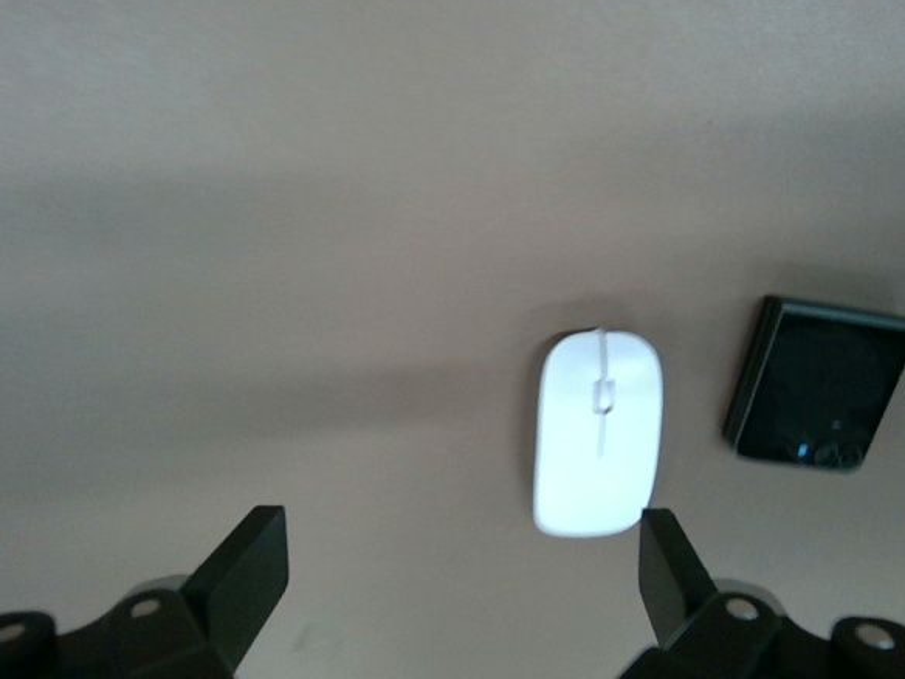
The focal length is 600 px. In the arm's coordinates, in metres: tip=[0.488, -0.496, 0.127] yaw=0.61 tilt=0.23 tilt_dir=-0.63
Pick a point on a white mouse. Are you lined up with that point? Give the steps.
White mouse: pixel (600, 377)
Where the gripper would land: (458, 365)
Error right in the image: about 0.064 m
Error up in the image: about -0.001 m
Image right, in the arm's axes = (cos(yaw), sin(yaw)) = (cos(0.61), sin(0.61)) = (0.820, 0.573)
Image up, in the arm's axes = (-sin(yaw), cos(yaw)) = (-0.573, 0.820)
Move = error right * image right + error up * image up = 0.064 * (0.820, 0.573) + (-0.001) * (-0.573, 0.820) = (0.053, 0.036) m
Target = tip + move = (0.488, -0.496) + (0.053, 0.036) = (0.541, -0.460) m
Distance to move = sqrt(0.053^2 + 0.036^2) = 0.064 m
Lined up (within 0.02 m)? 0.064 >= 0.02, so no
